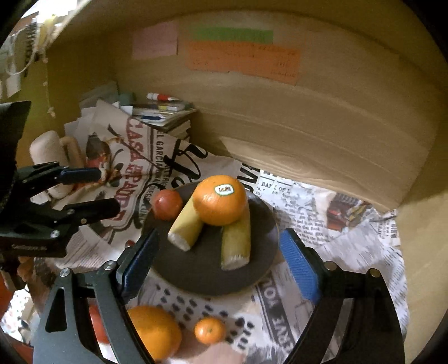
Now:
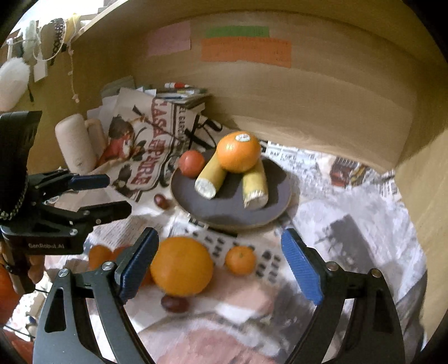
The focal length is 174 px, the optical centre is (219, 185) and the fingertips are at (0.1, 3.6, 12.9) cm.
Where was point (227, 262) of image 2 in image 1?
[195, 333]
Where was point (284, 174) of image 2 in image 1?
[274, 219]
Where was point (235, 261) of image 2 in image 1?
[203, 335]
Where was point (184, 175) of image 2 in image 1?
[158, 219]
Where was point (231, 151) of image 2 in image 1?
[209, 203]
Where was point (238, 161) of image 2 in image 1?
[217, 215]
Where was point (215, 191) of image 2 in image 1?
[189, 247]
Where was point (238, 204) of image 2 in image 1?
[215, 262]
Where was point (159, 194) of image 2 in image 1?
[130, 241]
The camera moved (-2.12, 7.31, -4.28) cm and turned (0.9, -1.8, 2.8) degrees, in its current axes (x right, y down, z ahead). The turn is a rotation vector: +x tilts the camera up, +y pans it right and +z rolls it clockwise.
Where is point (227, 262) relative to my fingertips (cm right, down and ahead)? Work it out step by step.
In image 1: (195, 333)
Lens distortion: too large to triangulate
Depth by eye ≈ 16.7 cm
Right of the camera ≈ 0.8 cm
Down from the camera ≈ 8.0 cm
Offset = (right, down, depth) − fingertips = (0.8, 8.0, 16.7) − (0.1, 3.6, 12.9) = (0.7, 4.4, 3.8) cm
If I closed now, would that point be between the fingertips? no
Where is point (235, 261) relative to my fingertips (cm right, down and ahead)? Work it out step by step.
In image 1: (203, 335)
Lens distortion: too large to triangulate
Depth by eye ≈ 16.2 cm
Right of the camera ≈ 1.7 cm
Down from the camera ≈ 7.6 cm
Offset = (right, down, depth) − fingertips = (1.7, 7.6, 16.2) − (0.1, 3.6, 12.9) = (1.6, 4.0, 3.3) cm
If I closed now, would that point be between the fingertips? no
